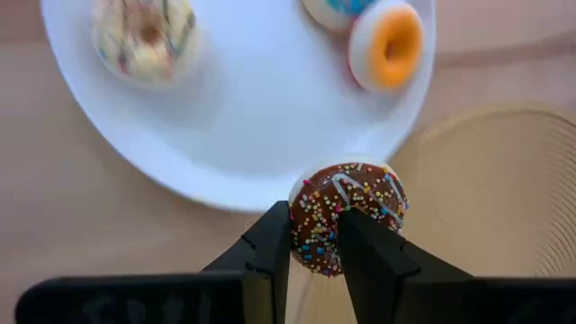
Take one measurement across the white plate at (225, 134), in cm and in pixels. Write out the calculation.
True size ≈ 17.8 cm
Edge pixels: (81, 106), (420, 106)
Size in pixels = 420 - 81 = 339 px
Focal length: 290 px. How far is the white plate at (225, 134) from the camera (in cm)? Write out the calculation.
Depth = focal length * true size / size in pixels = 290 * 17.8 / 339 = 15.2 cm
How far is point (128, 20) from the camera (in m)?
0.128
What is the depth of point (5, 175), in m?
0.138
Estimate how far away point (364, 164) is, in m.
0.097
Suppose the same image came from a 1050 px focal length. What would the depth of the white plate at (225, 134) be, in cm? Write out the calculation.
Depth = focal length * true size / size in pixels = 1050 * 17.8 / 339 = 55.1 cm
